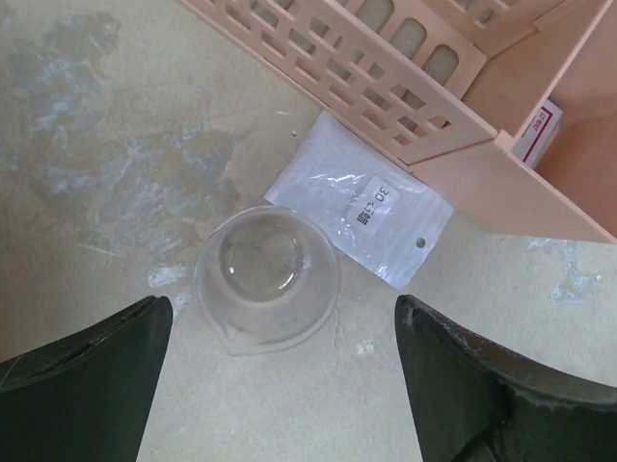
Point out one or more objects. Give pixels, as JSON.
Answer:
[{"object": "small clear beaker", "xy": [267, 279]}, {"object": "clear zip bag", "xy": [361, 215]}]

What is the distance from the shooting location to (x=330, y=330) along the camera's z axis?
0.779 feet

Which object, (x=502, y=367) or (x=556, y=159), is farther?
(x=556, y=159)

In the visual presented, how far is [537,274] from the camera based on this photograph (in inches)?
10.08

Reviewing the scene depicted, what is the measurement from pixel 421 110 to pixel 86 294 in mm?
189

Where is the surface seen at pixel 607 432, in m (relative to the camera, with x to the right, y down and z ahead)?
(0.035, 0.023, 0.048)

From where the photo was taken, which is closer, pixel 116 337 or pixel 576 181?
pixel 116 337

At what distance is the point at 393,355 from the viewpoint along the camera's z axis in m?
0.244

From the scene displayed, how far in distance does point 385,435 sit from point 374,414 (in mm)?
15

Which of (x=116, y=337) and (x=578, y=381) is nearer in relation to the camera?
(x=578, y=381)

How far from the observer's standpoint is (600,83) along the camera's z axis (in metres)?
0.208

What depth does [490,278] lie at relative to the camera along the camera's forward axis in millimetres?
251

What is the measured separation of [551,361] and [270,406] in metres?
0.178

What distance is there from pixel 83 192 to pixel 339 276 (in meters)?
0.145

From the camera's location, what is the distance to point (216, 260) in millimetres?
225

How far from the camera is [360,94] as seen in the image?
0.629 feet

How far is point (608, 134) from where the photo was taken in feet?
0.679

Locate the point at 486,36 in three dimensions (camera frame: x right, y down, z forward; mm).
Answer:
(97, -106, 227)
